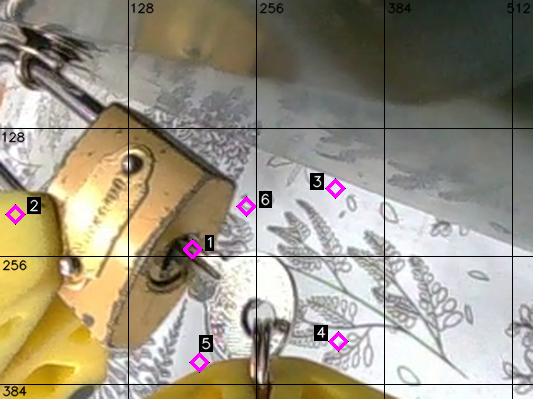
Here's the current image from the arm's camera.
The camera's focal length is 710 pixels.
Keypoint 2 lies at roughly 0.109 m from the camera.
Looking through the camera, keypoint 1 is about 0.105 m away.
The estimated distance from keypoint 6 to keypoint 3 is 0.038 m.
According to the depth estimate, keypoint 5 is 0.218 m from the camera.
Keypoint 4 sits 0.174 m from the camera.
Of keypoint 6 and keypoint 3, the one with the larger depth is keypoint 6.
